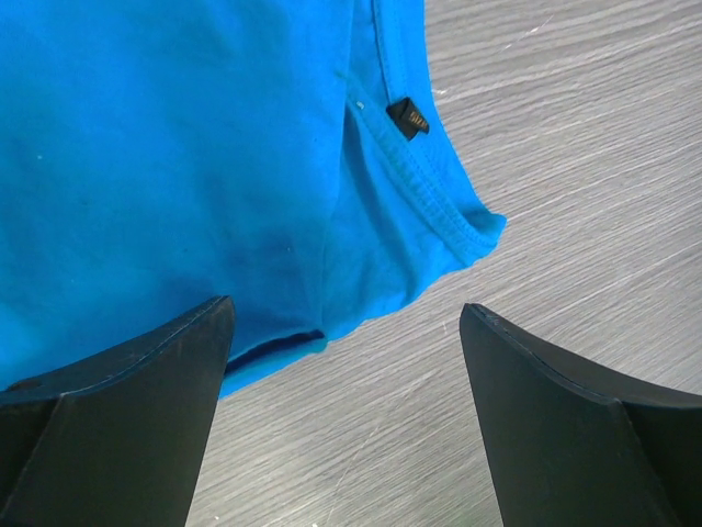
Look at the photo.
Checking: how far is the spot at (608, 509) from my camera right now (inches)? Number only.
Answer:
2.8
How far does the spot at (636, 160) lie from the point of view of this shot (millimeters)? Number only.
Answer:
246
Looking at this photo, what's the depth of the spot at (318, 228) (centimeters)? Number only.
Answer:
17.0
